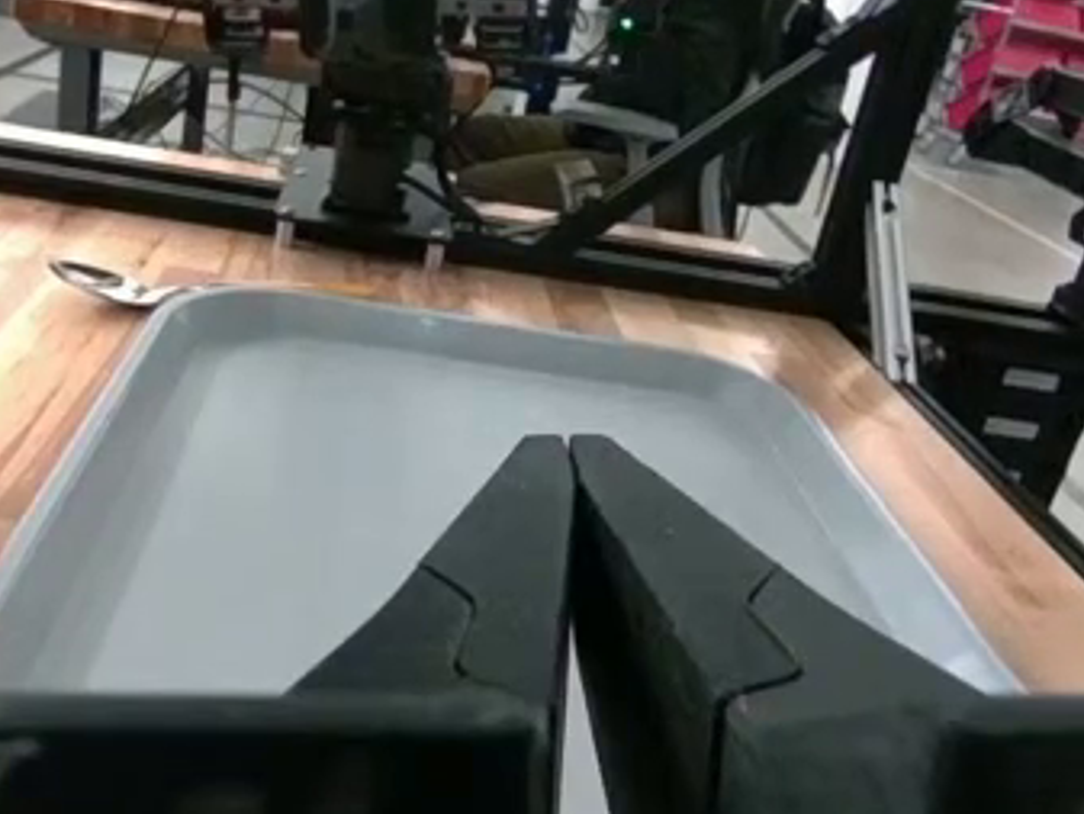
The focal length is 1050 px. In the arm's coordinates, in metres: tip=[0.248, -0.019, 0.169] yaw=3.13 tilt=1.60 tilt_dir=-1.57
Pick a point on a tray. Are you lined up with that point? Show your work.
Tray: at (303, 423)
Going straight down, the gripper lands: below the picture
Error right in the picture ≈ -0.069 m
Error up in the picture ≈ 0.359 m
Picture right, in the arm's axes = (cos(yaw), sin(yaw)) = (cos(3.13), sin(3.13)) = (-1.000, 0.012)
Picture up, in the arm's axes = (-sin(yaw), cos(yaw)) = (-0.012, -1.000)
Move = error right × picture right + error up × picture up = -0.069 × (-1.000, 0.012) + 0.359 × (-0.012, -1.000) = (0.065, -0.360) m
Goal = tip + move = (0.248, -0.019) + (0.065, -0.360) = (0.313, -0.379) m
Length of the move = √(0.065² + (-0.360)²) = 0.366 m
Lined up (within 0.02 m)? 0.366 ≥ 0.02, so no
